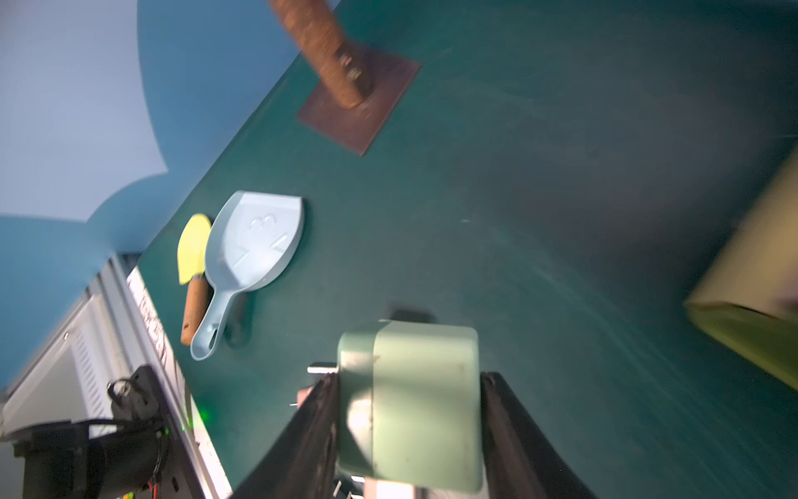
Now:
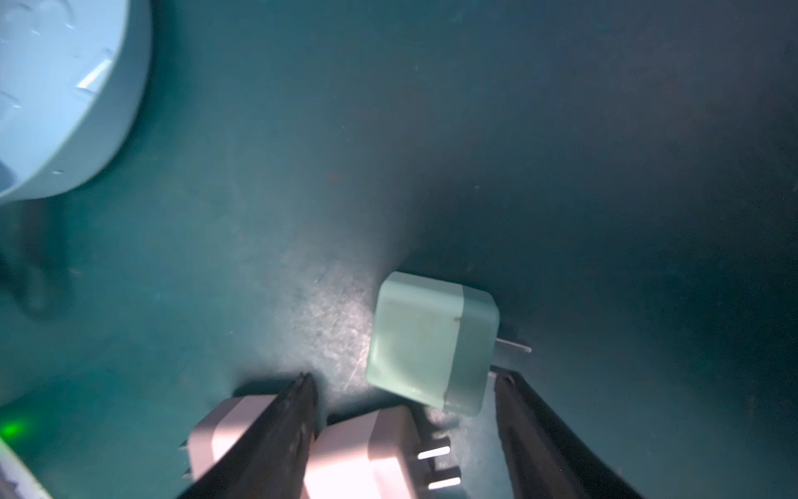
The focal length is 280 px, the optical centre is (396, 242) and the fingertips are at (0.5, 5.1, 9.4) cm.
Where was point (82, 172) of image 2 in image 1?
[269, 280]
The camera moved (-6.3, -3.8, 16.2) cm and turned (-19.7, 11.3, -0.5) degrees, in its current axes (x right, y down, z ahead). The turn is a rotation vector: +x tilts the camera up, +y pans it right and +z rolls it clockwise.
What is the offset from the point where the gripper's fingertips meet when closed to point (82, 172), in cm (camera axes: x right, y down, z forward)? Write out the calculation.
In image 1: (269, 280)
Lens distortion: small
Corrected for the turn = (269, 280) rotated by (19.7, -11.3, 0.5) degrees = (192, 179)
Parallax in x = 192 - 82 = 110 px
Pixels from centre = 192 - 396 = -204 px
Depth = (focal length * move right - pixels from centre * move ahead) / parallax = (280 * (-6.3) - (-204) * 16.2) / 110 = (-1764 - (-3304.8)) / 110 = 1540.8 / 110 = 14.0 cm
Right of the camera: about -15.8 cm
Down from the camera: about -3.2 cm
From the fingertips = (right, down, depth) - fingertips = (-15.8, -3.2, 14.0) - (0.5, 5.1, 9.4) = (-16.3, -8.3, 4.6) cm
Between the fingers? no
